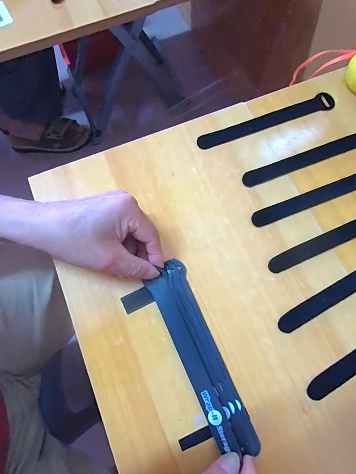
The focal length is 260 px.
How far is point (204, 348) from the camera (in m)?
0.26
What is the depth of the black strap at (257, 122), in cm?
34.5
